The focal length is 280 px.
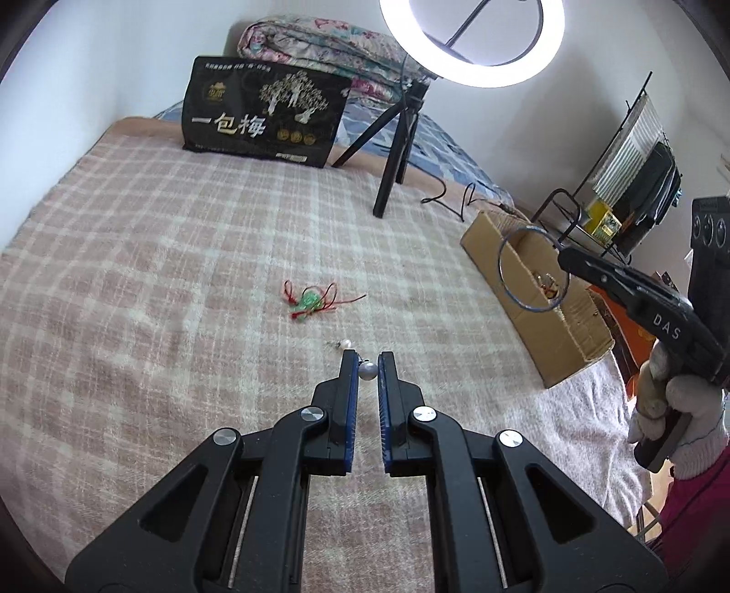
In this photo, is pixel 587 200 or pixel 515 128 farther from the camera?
pixel 587 200

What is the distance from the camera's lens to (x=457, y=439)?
64mm

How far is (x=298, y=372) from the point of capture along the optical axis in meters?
0.189

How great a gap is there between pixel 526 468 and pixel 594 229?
239.3cm

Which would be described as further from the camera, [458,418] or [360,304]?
[360,304]

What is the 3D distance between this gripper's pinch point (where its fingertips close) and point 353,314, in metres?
0.113

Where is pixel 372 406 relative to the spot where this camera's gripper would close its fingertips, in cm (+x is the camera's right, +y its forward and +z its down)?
(0.5, 6.1, 5.1)

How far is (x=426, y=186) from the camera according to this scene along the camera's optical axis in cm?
50.0

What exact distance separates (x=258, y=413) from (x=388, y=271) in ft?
0.629

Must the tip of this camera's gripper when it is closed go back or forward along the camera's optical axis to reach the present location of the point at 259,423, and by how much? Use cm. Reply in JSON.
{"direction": "forward", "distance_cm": 2.4}

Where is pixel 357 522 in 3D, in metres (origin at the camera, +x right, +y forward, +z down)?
(-0.005, 0.132, 0.149)

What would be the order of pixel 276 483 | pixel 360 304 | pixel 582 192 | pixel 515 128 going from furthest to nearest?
1. pixel 582 192
2. pixel 515 128
3. pixel 360 304
4. pixel 276 483

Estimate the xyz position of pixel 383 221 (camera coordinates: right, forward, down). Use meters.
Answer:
(0.022, 0.359, -0.086)

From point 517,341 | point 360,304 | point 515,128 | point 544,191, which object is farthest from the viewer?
point 544,191

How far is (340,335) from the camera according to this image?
0.224m

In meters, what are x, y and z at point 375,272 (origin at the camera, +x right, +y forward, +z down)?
(0.010, 0.288, -0.016)

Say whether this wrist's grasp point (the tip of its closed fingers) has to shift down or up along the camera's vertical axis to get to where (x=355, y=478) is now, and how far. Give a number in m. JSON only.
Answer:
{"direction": "down", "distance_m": 0.089}

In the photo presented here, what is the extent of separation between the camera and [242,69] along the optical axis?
0.265m

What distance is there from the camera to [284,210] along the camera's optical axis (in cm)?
29.8

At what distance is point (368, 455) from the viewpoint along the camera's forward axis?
0.166 meters

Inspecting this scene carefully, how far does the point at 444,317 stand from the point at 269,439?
23.9 centimetres

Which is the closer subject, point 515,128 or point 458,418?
point 458,418

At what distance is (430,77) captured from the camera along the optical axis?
286 mm

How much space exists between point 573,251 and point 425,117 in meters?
1.443

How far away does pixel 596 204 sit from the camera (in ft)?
5.162

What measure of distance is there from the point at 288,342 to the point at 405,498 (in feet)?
0.468

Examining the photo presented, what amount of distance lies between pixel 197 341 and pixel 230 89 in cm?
33.3
